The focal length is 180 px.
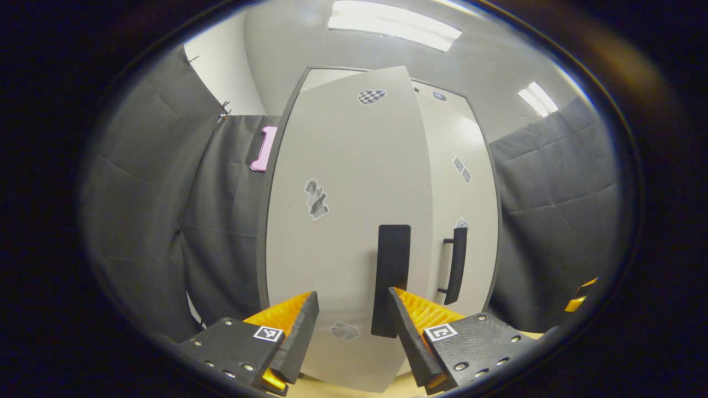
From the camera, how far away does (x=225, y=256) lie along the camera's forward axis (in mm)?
550

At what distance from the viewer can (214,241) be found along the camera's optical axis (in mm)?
533

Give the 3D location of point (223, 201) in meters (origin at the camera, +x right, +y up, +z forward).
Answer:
(-0.523, 0.001, 0.573)

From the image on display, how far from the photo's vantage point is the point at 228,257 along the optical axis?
555 mm

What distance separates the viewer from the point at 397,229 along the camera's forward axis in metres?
0.151

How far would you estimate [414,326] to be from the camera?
77 millimetres

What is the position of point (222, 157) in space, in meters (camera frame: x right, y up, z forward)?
(-0.555, 0.210, 0.576)

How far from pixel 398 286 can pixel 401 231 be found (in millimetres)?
57

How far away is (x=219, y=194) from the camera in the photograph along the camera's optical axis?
566mm

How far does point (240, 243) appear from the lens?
1.936 ft

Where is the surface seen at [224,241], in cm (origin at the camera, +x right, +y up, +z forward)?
(-52.2, -18.2, 55.8)

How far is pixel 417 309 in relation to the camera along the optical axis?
0.097 m

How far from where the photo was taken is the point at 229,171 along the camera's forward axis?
59.4cm
